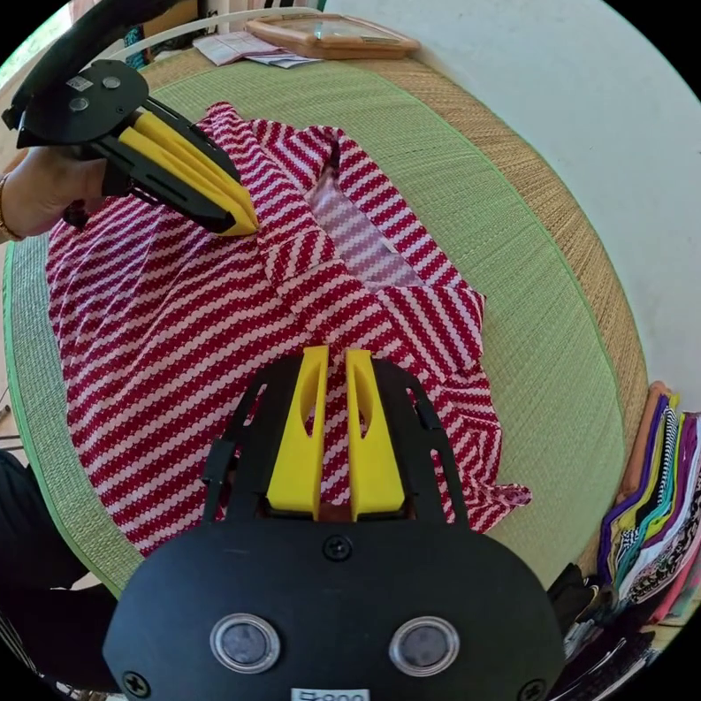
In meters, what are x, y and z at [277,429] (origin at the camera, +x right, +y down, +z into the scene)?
(-0.024, 0.025, 0.076)

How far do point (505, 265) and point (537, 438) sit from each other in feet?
0.579

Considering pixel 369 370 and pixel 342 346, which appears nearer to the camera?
pixel 369 370

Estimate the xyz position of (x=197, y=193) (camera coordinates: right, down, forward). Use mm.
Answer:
(-82, -87, 103)

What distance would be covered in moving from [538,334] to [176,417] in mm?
322

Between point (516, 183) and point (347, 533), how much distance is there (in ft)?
1.400

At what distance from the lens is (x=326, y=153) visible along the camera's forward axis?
173 mm

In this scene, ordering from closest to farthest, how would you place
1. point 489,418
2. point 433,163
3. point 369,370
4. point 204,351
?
point 369,370 → point 204,351 → point 489,418 → point 433,163

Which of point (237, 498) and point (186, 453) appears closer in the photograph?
point (237, 498)

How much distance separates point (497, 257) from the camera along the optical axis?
0.220 m

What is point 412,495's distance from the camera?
0.060 meters

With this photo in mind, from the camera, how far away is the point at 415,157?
22.2cm

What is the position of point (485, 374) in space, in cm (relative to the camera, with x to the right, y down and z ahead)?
(11.6, 2.0, 19.3)

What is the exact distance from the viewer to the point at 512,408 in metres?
0.195

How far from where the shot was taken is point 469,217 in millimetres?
221

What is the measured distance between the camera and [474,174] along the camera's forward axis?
9.37 inches

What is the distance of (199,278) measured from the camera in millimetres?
143

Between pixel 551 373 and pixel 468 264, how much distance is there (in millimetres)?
147

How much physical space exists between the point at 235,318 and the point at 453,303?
0.151 metres

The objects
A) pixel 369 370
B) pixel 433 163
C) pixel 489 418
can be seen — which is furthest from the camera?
pixel 433 163

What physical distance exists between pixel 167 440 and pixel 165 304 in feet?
0.290

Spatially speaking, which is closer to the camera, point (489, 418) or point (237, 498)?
point (237, 498)

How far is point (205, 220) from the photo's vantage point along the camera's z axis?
0.115 metres
